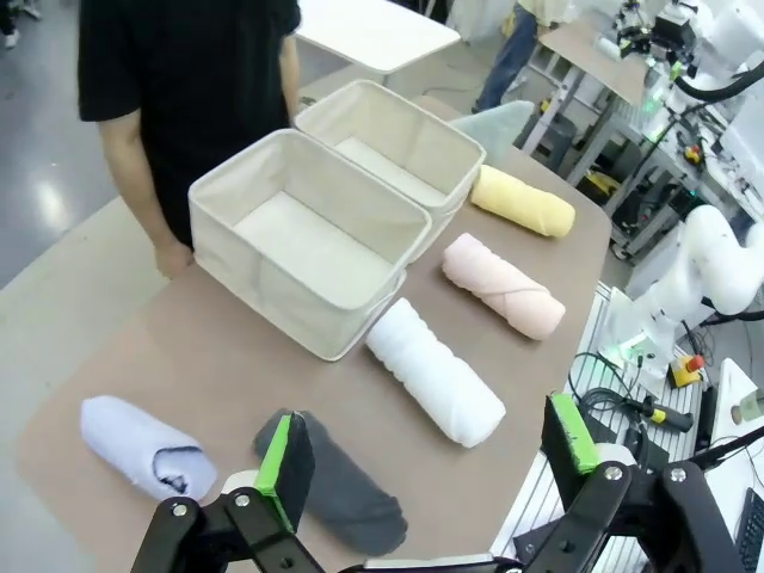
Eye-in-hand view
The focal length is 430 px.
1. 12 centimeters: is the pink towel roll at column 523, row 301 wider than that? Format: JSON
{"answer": false}
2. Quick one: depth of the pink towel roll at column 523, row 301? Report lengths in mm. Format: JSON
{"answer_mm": 668}
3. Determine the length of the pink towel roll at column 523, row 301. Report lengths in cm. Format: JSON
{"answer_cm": 22.3}
